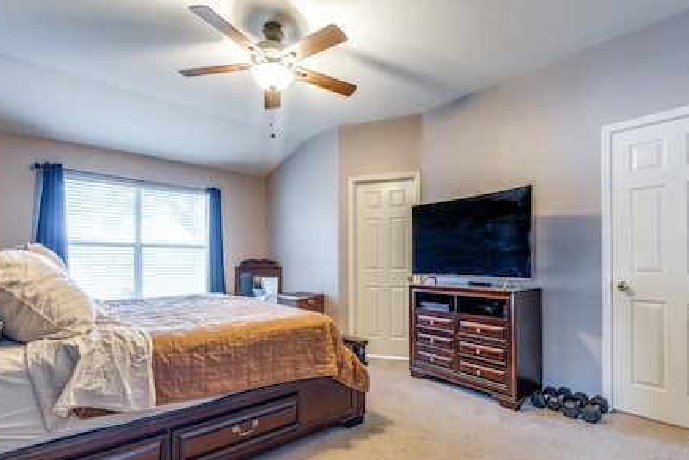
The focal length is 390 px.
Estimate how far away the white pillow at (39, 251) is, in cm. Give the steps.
Opposite edges: (15, 246), (67, 268)
Real span ≈ 32.3 cm
Apparent span = √((67 − 15)² + (268 − 246)²) = 56 px
Depth = focal length × real span / apparent span = 390 × 32.3 / 56 = 224.9 cm
